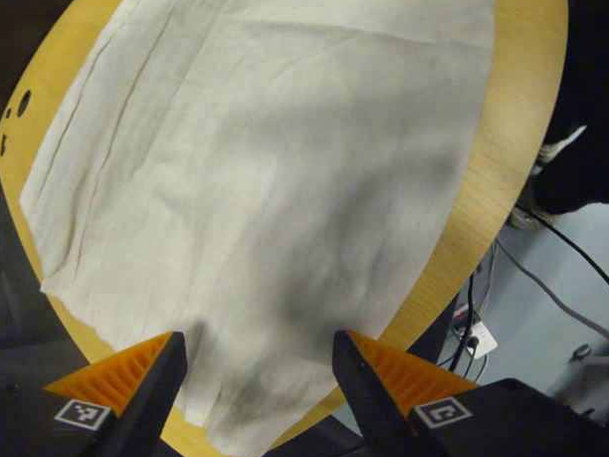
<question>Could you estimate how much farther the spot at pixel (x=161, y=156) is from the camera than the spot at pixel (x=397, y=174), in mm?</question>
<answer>about 55 mm</answer>
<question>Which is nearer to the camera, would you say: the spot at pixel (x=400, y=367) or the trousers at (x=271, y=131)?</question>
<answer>the spot at pixel (x=400, y=367)</answer>
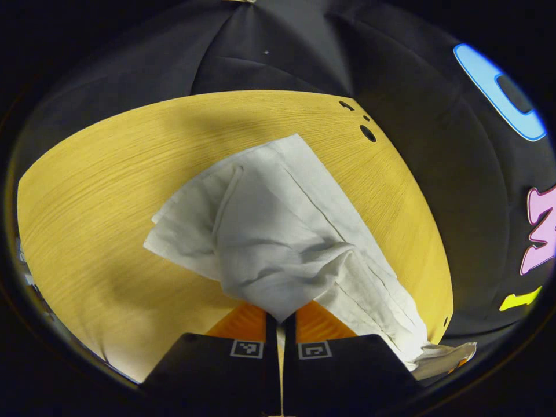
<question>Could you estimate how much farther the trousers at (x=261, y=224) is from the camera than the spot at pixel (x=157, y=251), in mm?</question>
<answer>about 40 mm</answer>
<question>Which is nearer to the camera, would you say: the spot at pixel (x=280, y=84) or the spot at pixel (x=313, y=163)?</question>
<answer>the spot at pixel (x=313, y=163)</answer>
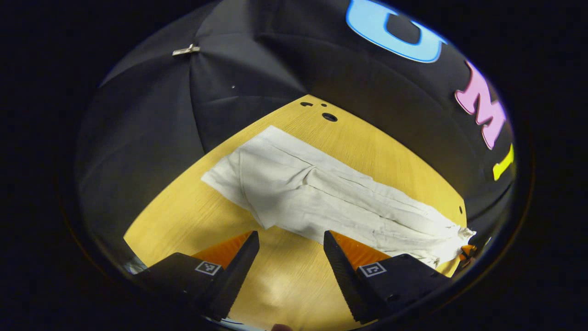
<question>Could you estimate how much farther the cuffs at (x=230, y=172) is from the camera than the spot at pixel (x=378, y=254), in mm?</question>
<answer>about 152 mm</answer>
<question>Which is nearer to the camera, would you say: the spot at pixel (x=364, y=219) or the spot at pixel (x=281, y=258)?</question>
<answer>the spot at pixel (x=281, y=258)</answer>
